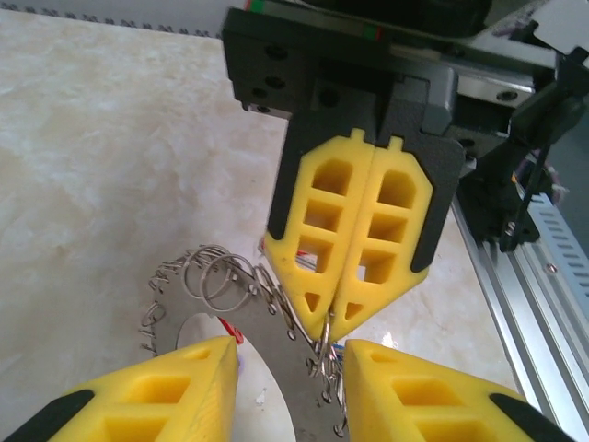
Question: whether the surface at (32, 326) is farther from the viewer than the grey metal plate at (267, 336)
Answer: yes

Question: Compute the depth of the surface at (245, 164) in camera coordinates. In inches, please.
Answer: approx. 14.8 inches

Question: Estimate the camera's range to the surface at (410, 386). In inches, please.
Answer: approx. 2.8 inches

Question: Estimate the camera's range to the surface at (550, 229). In inches, please.
Answer: approx. 15.0 inches

Question: What depth would a depth sensor at the camera report for the surface at (208, 25) in inches?
Answer: approx. 23.1 inches

Question: i need the depth for the surface at (411, 424)
In inches, please.
Answer: approx. 2.2 inches

